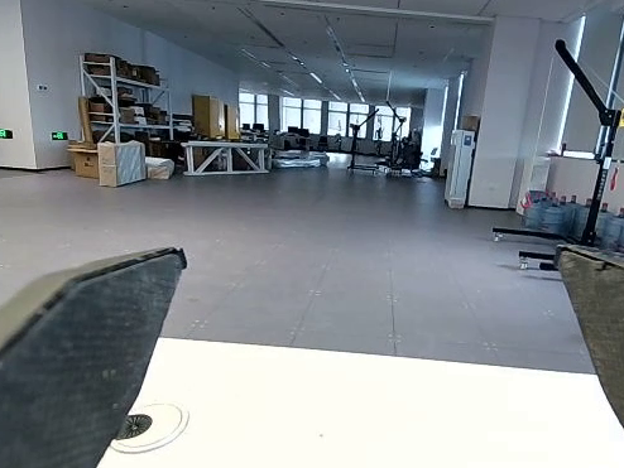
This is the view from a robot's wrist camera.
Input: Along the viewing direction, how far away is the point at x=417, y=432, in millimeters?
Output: 327 mm.
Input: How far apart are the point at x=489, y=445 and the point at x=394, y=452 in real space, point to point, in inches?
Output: 3 in.
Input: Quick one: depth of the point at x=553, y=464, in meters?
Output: 0.29 m.
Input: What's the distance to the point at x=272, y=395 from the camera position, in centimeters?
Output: 38 cm.
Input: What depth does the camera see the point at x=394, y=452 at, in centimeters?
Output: 31 cm.
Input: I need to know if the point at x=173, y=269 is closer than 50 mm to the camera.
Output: Nope.
